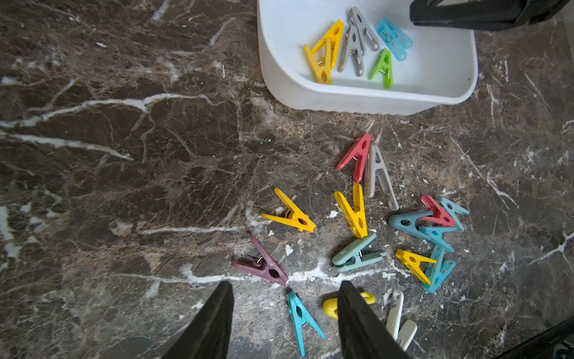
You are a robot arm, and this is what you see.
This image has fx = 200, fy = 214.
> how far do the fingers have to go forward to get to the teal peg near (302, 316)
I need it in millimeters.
That'd be 55 millimeters.
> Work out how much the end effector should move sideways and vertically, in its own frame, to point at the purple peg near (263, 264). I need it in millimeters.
Move the gripper 20 millimeters left and 67 millimeters down.
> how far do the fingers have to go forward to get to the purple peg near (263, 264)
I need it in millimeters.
That'd be 75 millimeters.
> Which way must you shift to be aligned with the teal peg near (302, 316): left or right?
The teal peg near (302, 316)? right.
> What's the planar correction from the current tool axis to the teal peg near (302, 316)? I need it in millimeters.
The alignment correction needed for the teal peg near (302, 316) in the tool frame is 18 millimeters right and 111 millimeters down.
